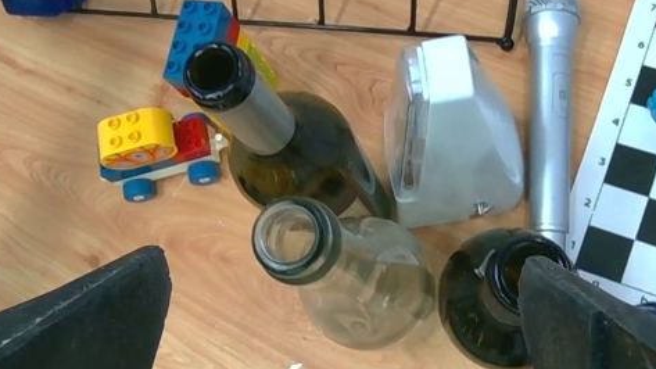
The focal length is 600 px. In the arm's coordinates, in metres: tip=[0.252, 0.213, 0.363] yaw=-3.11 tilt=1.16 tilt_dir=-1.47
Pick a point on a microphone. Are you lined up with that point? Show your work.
Microphone: pixel (552, 2)
Spot straight below the gripper: (411, 315)
Offset right in the picture ≈ 0.112 m
Offset up in the picture ≈ 0.256 m
Picture right, in the arm's axes = (cos(yaw), sin(yaw)) = (cos(-3.11), sin(-3.11)) = (-1.000, -0.032)
Picture up, in the arm's axes = (-sin(yaw), cos(yaw)) = (0.032, -1.000)
Move = offset right · picture right + offset up · picture up = 0.112 · (-1.000, -0.032) + 0.256 · (0.032, -1.000) = (-0.104, -0.260) m
New position = tip + move = (0.252, 0.213) + (-0.104, -0.260) = (0.148, -0.047) m
Distance to move = √((-0.104)² + (-0.260)²) = 0.280 m
Lined up (within 0.02 m)? 0.280 ≥ 0.02, so no
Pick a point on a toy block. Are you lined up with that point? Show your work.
Toy block: pixel (135, 133)
Spot straight below the gripper: (411, 315)
Offset right in the picture ≈ -0.222 m
Offset up in the picture ≈ 0.147 m
Picture right, in the arm's axes = (cos(yaw), sin(yaw)) = (cos(-3.11), sin(-3.11)) = (-1.000, -0.032)
Picture up, in the arm's axes = (-sin(yaw), cos(yaw)) = (0.032, -1.000)
Move = offset right · picture right + offset up · picture up = -0.222 · (-1.000, -0.032) + 0.147 · (0.032, -1.000) = (0.227, -0.140) m
New position = tip + move = (0.252, 0.213) + (0.227, -0.140) = (0.479, 0.073) m
Distance to move = √(0.227² + (-0.140)²) = 0.267 m
Lined up (within 0.02 m)? 0.267 ≥ 0.02, so no
